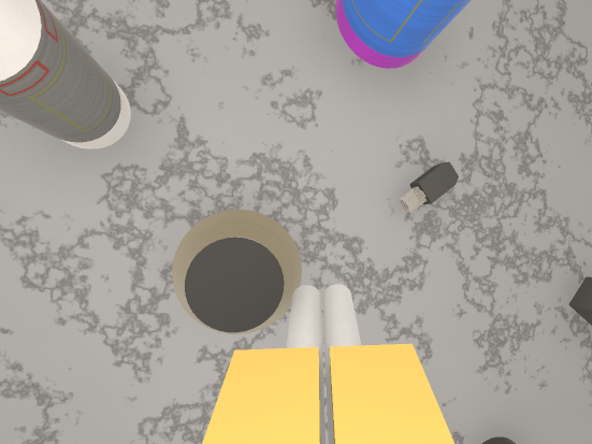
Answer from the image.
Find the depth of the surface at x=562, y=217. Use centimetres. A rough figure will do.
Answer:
I'd estimate 24 cm.
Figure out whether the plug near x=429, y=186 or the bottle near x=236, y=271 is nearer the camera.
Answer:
The bottle is in front.
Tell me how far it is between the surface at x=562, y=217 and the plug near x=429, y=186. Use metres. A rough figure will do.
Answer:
It comes to 0.13 m.
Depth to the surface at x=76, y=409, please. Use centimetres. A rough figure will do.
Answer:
20 cm, roughly.
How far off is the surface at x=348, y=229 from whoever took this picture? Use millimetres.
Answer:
Approximately 222 mm.
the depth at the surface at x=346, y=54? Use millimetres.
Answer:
That's 226 mm.
